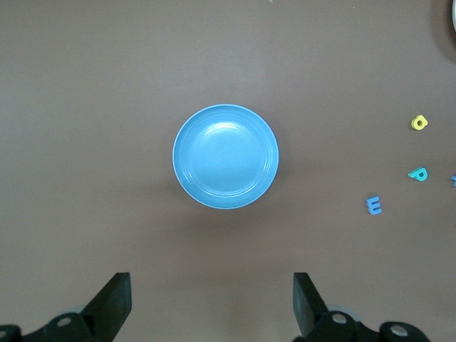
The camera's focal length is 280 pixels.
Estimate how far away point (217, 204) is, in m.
0.535
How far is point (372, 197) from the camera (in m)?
0.559
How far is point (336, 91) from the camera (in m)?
0.521
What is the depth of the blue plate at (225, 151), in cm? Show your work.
Physical size ~ 19.6 cm
Edges: (188, 193), (262, 119)
Size in pixels = sqrt((262 - 188)**2 + (193 - 119)**2) = 105 px
Depth = focal length * physical size / size in pixels = 280 * 19.6 / 105 = 52.3 cm
